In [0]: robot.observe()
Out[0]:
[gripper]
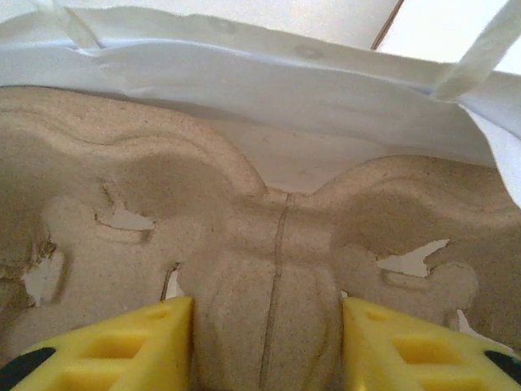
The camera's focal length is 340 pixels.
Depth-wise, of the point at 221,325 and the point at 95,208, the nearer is the point at 221,325.
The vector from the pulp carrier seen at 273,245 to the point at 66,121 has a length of 62 mm.
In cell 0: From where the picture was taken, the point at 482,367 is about 58 mm away.
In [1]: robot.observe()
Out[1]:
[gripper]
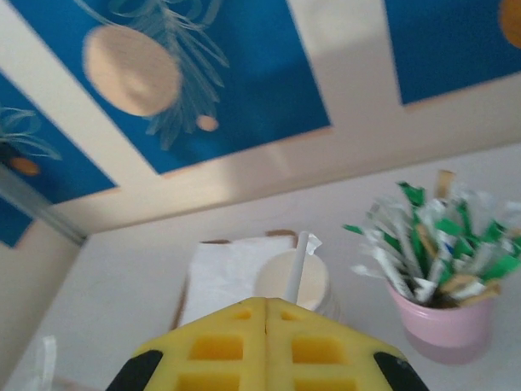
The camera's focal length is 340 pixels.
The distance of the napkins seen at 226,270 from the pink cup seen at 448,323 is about 378 mm.
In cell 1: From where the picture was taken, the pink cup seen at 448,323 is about 336 mm away.
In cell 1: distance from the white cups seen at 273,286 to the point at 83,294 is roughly 635 mm
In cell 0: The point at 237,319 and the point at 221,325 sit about 4 mm from each other.
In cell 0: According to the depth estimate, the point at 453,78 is 70 mm from the camera.
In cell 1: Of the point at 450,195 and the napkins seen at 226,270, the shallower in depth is the point at 450,195.
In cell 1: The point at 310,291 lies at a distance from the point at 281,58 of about 379 mm.
